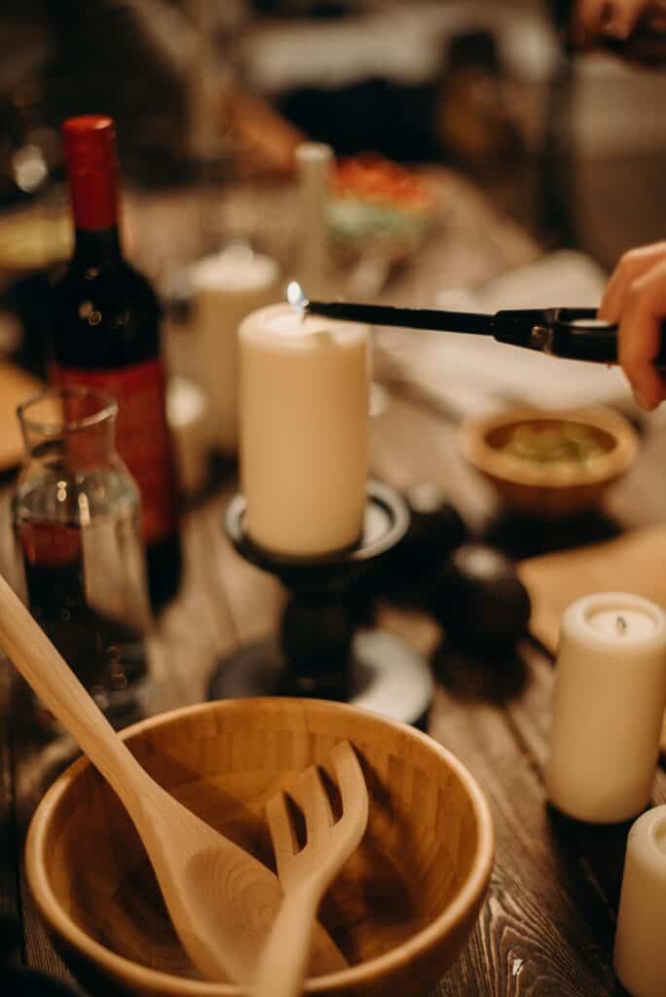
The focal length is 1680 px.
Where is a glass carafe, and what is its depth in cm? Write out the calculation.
Location: (84, 546)
Opposite edges: (56, 387), (117, 722)
Apparent span = √((117 - 56)² + (722 - 387)²) = 341 px
True span ≈ 19.8 cm
Distance from the camera = focal length · true span / apparent span = 1680 · 19.8 / 341 = 97.5 cm
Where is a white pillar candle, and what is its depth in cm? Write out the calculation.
Location: (303, 429)
Opposite edges: (297, 313), (307, 555)
Apparent span = √((307 - 297)² + (555 - 313)²) = 242 px
True span ≈ 13.1 cm
Distance from the camera = focal length · true span / apparent span = 1680 · 13.1 / 242 = 90.9 cm
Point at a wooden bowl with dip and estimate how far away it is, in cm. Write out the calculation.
Location: (549, 456)
Opposite edges: (465, 456), (635, 456)
Apparent span = 635 - 465 = 170 px
True span ≈ 12.1 cm
Distance from the camera = focal length · true span / apparent span = 1680 · 12.1 / 170 = 119.6 cm
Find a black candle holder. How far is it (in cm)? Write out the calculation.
Location: (330, 623)
Opposite edges: (336, 699), (370, 482)
Apparent span = √((370 - 336)² + (699 - 482)²) = 220 px
True span ≈ 12.8 cm
Distance from the camera = focal length · true span / apparent span = 1680 · 12.8 / 220 = 97.7 cm
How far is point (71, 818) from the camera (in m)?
0.783
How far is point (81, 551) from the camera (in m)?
0.975
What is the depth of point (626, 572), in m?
1.101
